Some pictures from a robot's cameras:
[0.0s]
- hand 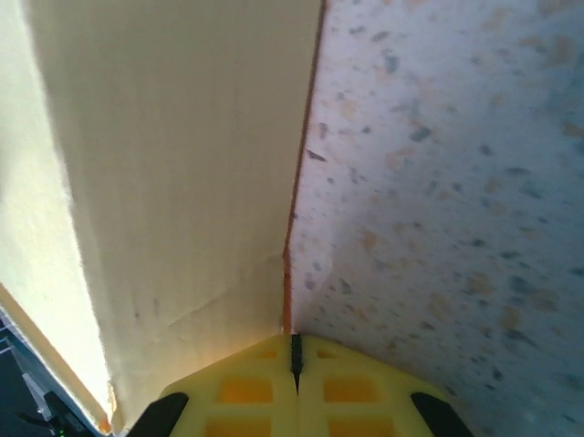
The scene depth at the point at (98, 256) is 5 cm.
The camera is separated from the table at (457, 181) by 5 cm.
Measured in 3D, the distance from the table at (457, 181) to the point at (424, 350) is 3 cm.
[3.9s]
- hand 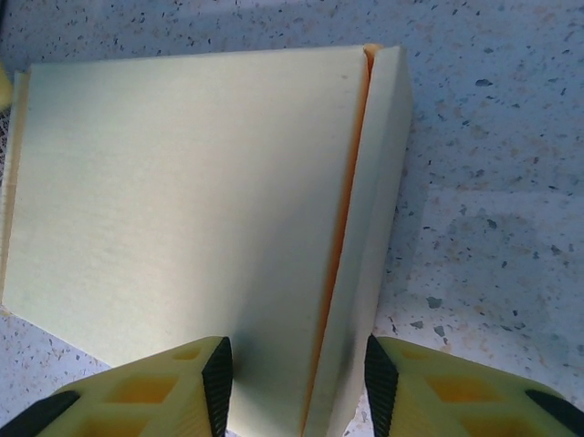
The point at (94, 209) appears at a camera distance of 12 cm.
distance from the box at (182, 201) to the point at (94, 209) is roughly 4 cm
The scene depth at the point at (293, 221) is 9 cm.
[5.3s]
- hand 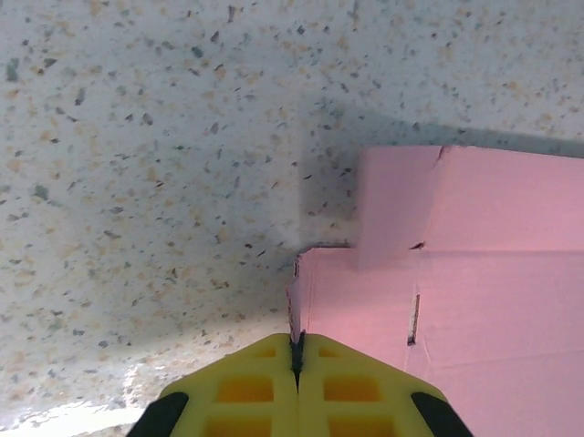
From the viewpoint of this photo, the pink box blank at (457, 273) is 14 cm away.
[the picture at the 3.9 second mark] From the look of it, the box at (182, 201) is 11 cm from the camera.
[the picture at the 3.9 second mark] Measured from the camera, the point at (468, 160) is 11 cm away.
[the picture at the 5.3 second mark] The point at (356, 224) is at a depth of 13 cm.
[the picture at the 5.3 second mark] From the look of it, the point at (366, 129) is 12 cm from the camera.
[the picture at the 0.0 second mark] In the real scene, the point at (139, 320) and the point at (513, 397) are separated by 7 cm, point to point.
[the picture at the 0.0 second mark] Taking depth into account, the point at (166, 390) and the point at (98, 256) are 3 cm apart.
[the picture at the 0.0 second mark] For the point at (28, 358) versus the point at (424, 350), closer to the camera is the point at (424, 350).
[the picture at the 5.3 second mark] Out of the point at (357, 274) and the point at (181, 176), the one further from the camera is the point at (357, 274).
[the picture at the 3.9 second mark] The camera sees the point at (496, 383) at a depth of 6 cm.
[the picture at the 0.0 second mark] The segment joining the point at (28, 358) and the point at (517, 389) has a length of 62 cm.
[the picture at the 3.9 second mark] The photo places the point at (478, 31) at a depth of 11 cm.
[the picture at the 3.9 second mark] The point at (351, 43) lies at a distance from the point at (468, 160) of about 6 cm.
